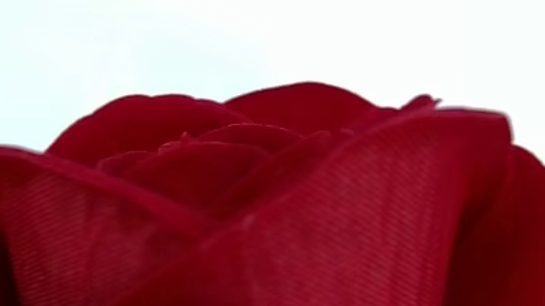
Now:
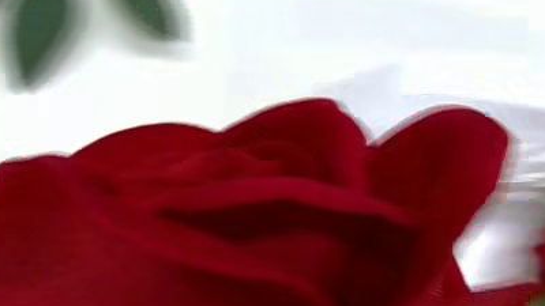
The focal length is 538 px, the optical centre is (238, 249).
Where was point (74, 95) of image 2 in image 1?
out of view
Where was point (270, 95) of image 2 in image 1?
out of view
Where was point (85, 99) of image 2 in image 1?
out of view
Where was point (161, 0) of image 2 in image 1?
out of view
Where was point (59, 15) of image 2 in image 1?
out of view
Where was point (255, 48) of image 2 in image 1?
out of view
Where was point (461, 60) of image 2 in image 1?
out of view
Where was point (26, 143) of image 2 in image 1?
out of view
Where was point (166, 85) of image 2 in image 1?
out of view
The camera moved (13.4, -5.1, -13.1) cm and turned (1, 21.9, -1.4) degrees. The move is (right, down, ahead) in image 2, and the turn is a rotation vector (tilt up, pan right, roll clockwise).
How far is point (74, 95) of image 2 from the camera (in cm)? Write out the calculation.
Same point in image 1: out of view, so can't triangulate
Depth by eye ≈ 26.9 cm
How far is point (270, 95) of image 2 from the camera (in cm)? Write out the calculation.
Same point in image 1: out of view, so can't triangulate
Depth by eye ≈ 29.7 cm
